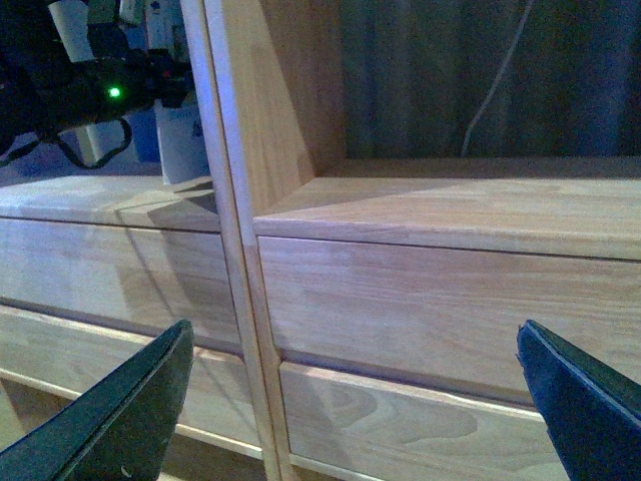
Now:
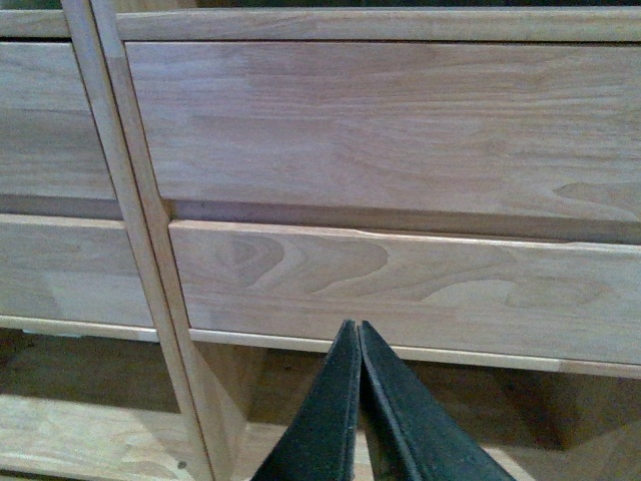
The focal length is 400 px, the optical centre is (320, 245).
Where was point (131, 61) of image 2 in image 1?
[261, 249]
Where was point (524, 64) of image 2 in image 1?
[610, 276]
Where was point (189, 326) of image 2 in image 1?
[290, 451]
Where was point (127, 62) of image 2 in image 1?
[258, 249]
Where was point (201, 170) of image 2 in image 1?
[309, 330]
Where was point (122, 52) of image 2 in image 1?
[255, 242]
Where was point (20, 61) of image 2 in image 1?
[185, 244]
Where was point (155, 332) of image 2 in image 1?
[261, 451]
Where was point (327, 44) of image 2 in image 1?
[417, 249]
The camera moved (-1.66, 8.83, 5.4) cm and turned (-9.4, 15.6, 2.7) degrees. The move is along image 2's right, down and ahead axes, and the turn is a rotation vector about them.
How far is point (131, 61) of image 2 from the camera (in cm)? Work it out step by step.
Same point in image 1: (261, 249)
Lens distortion: small
Corrected for the turn = (261, 249) rotated by (9.4, -15.6, -2.7) degrees = (139, 186)
Shift in y = 186 - 61 = 125 px
Pixels from centre = 186 - 245 = -59 px
Depth = (focal length * move down - pixels from centre * move ahead) / shift = (400 * 8.83 - (-59) * 5.4) / 125 = (3532 - (-318.6)) / 125 = 3850.6 / 125 = 30.8 cm
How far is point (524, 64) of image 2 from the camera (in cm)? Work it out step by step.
Same point in image 1: (610, 276)
Lens distortion: small
Corrected for the turn = (610, 276) rotated by (9.4, -15.6, -2.7) degrees = (468, 201)
Shift in y = 201 - 64 = 137 px
Pixels from centre = 201 - 245 = -44 px
Depth = (focal length * move down - pixels from centre * move ahead) / shift = (400 * 8.83 - (-44) * 5.4) / 137 = (3532 - (-237.6)) / 137 = 3769.6 / 137 = 27.5 cm
